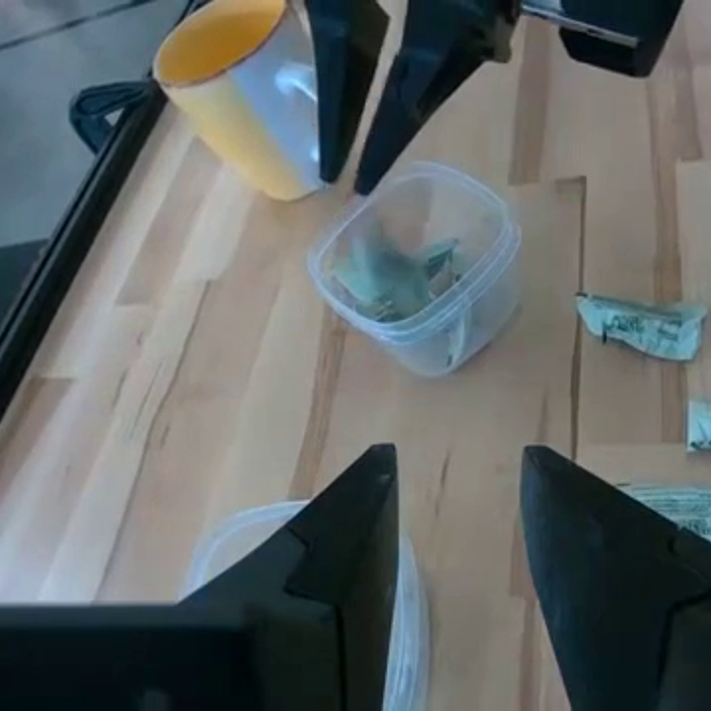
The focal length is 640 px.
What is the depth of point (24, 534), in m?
0.348
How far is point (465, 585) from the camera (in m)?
0.251
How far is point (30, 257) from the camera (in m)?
2.191
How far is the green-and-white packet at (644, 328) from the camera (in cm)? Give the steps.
Physical size ≈ 4.7 cm
Endpoints: (585, 323), (701, 334)
Size in the image = √((701 - 585)² + (334 - 323)²) = 117 px
Distance from the camera = focal length · physical size / size in the image = 640 · 4.7 / 117 = 25.7 cm
